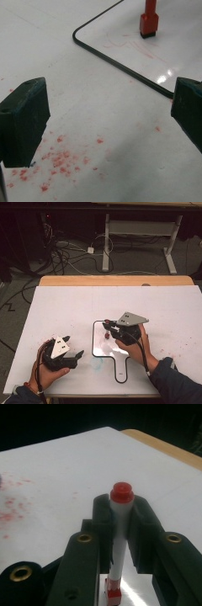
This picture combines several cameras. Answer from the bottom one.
depth at the surface at (194, 583) = 1.9 in
less depth (the surface at (73, 520) vs the marker at (119, 526)) = The marker at (119, 526)
the surface at (178, 444) compared to the surface at (48, 454), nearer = The surface at (48, 454)
distance the marker at (119, 526) to the surface at (166, 592) = 1.4 in
the surface at (166, 592) depth = 2.5 in
the surface at (128, 450) distance from lens = 15.3 in
